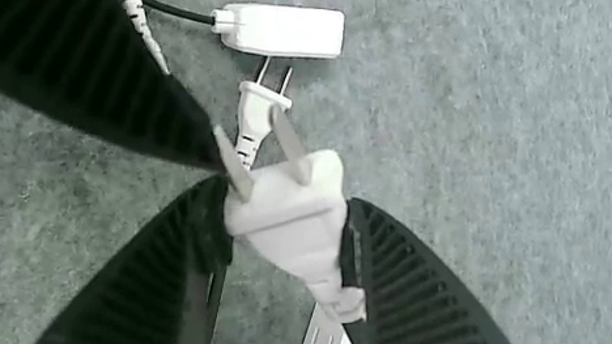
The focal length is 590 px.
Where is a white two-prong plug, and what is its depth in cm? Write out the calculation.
Position in the image: (288, 206)
Endpoints: (227, 227), (346, 207)
Span in pixels = √((346 - 227)² + (227 - 207)²) = 121 px
Actual span ≈ 2.4 cm
Depth = focal length · actual span / span in pixels = 590 · 2.4 / 121 = 11.7 cm
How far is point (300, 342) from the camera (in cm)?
27.3
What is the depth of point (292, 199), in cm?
11.3
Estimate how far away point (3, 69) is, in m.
0.065
